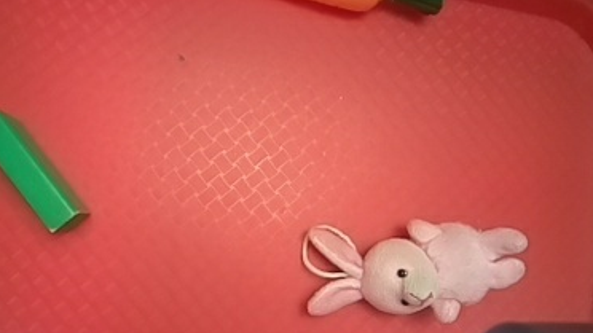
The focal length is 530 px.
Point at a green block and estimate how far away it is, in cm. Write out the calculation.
Location: (29, 171)
Edge pixels: (11, 184), (45, 158)
Span in the image = √((45 - 11)² + (184 - 158)²) = 43 px
True span ≈ 2.0 cm
Distance from the camera = focal length × true span / span in the image = 530 × 2.0 / 43 = 24.7 cm
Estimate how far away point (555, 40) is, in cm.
30.0
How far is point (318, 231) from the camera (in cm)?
27.3
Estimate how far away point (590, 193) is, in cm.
29.7
